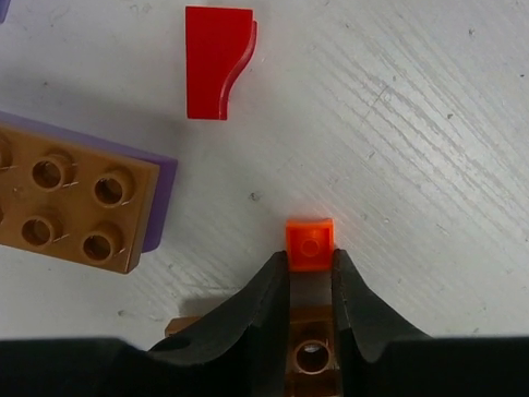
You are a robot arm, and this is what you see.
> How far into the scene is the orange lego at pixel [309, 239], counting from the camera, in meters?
approximately 0.143 m
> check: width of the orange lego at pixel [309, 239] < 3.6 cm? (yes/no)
yes
